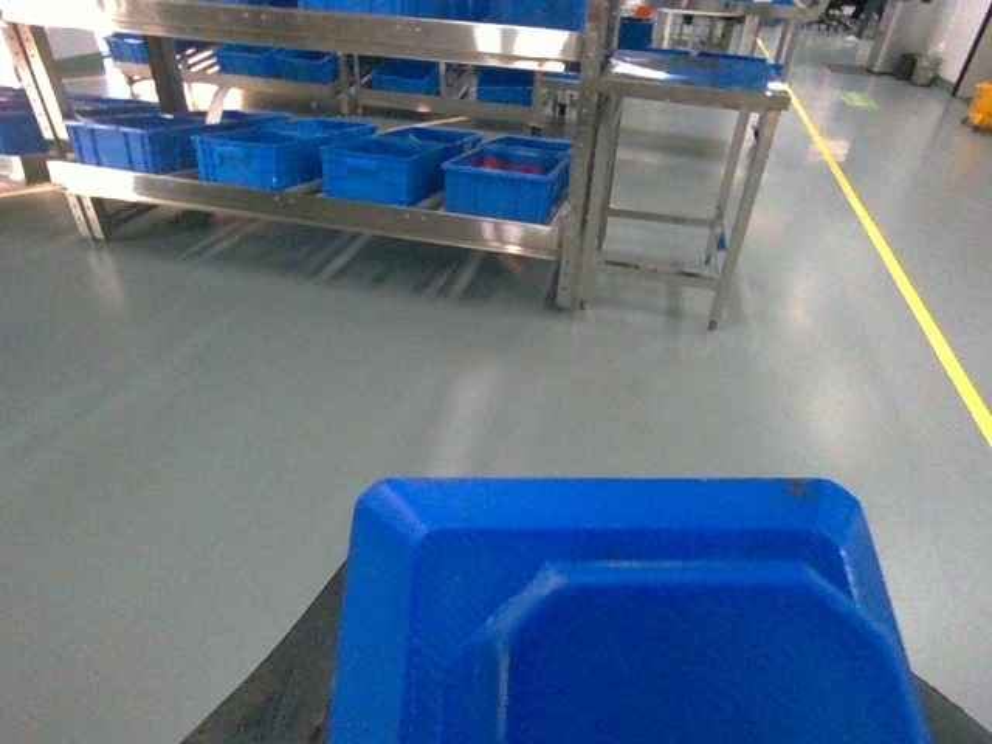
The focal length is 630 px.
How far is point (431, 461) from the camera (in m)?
1.618
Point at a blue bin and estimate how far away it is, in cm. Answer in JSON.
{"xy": [462, 572], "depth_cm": 6.5}
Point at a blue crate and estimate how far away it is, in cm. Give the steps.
Pixel: (476, 189)
Endpoints: (445, 176), (565, 190)
Apparent size = √((565 − 445)² + (190 − 176)²) = 121 px
True size ≈ 40.7 cm
Depth = focal length × true size / apparent size = 630 × 40.7 / 121 = 211.9 cm
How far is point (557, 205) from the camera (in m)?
2.166
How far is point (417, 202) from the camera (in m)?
2.156
